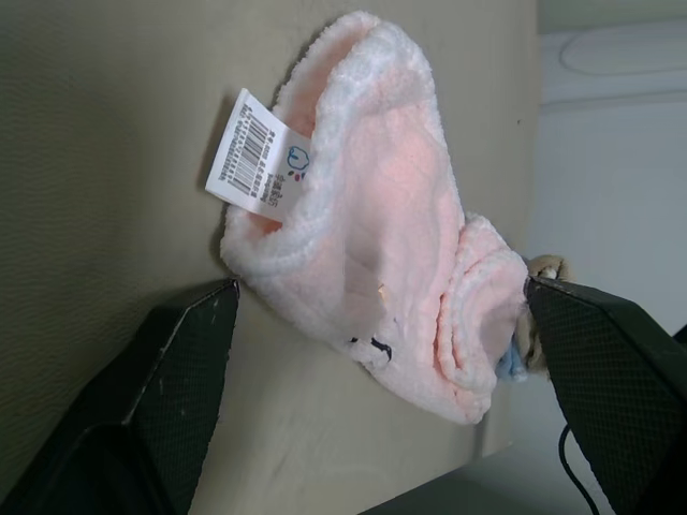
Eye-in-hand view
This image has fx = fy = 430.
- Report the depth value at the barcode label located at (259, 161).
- 9 centimeters
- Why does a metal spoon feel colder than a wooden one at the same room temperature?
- Metal conducts heat away from your hand faster than wood does.
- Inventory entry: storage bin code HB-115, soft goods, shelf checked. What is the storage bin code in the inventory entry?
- HB-115
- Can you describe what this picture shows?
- A soft, fuzzy pink cloth item with a tag lies on a pale surface between two dark gripper fingers, with more fabric in the background.
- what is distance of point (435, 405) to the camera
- 21 centimeters
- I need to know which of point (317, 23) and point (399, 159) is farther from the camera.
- point (399, 159)
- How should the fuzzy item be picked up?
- Gently pinch a fold of the fabric.
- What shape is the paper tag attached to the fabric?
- It is roughly rectangular.
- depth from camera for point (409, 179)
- 15 centimeters
